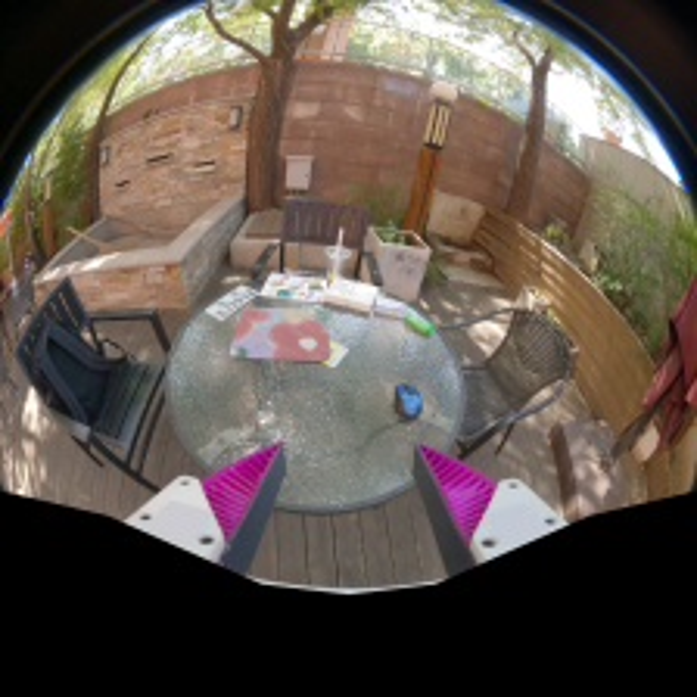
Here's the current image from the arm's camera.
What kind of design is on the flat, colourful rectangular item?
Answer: a flower-like pattern
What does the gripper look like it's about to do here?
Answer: possibly pick up or move a mouse
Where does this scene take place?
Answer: It is an outdoor patio with a wooden deck, trees and walls around it.
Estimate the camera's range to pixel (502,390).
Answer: It's 1.17 metres away.
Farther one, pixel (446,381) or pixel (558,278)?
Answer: Pixel (558,278).
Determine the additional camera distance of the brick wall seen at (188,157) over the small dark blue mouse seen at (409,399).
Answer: Just about 1.69 metres.
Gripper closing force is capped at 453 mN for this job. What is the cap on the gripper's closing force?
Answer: The closing force is capped at 453 mN.
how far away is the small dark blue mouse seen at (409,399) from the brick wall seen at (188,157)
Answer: About 3.70 metres, straight-line.
